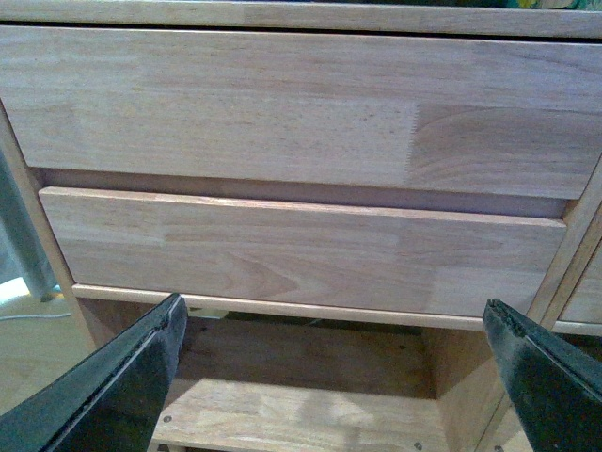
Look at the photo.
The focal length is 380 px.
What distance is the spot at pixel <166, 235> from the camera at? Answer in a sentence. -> The camera sees the spot at pixel <166, 235> at a depth of 41.9cm.
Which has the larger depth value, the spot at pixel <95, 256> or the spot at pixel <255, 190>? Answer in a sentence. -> Comparing how far the spot at pixel <95, 256> and the spot at pixel <255, 190> are from the camera, the farther is the spot at pixel <95, 256>.
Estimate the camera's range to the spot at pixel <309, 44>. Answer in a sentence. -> Looking through the camera, the spot at pixel <309, 44> is about 30.0cm away.
